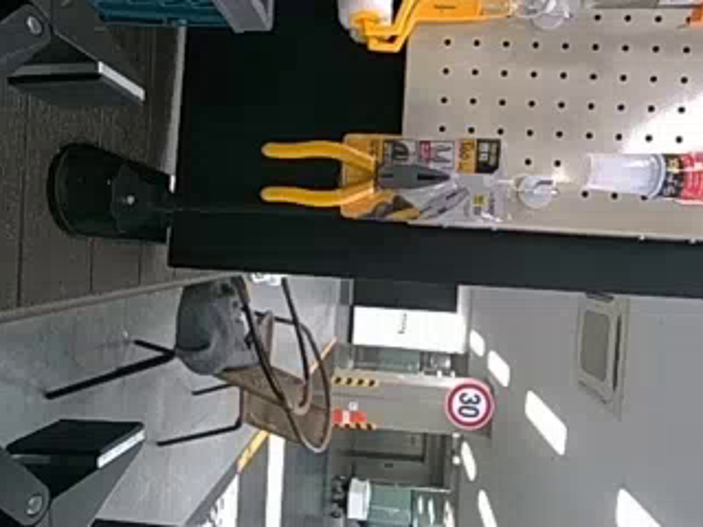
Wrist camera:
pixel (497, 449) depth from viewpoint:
503cm
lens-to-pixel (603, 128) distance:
46cm
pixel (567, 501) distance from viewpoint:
369cm
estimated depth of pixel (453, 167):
39cm
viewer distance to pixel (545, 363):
441cm
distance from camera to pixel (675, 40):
45cm
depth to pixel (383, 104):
51cm
